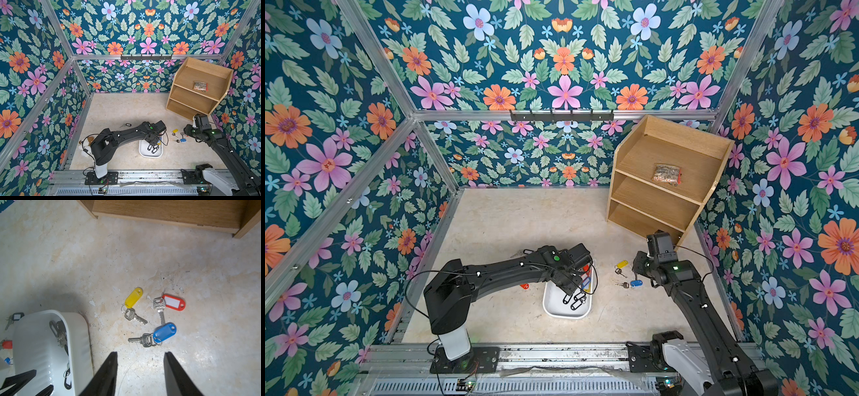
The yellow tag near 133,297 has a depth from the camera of 23.7 cm.
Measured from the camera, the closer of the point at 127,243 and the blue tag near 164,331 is the blue tag near 164,331.
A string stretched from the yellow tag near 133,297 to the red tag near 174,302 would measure 8.3 cm.
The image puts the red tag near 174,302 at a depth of 21.0 cm.
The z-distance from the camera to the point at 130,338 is 23.8 cm.
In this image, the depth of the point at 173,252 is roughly 21.6 cm.
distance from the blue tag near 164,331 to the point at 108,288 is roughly 15.2 cm
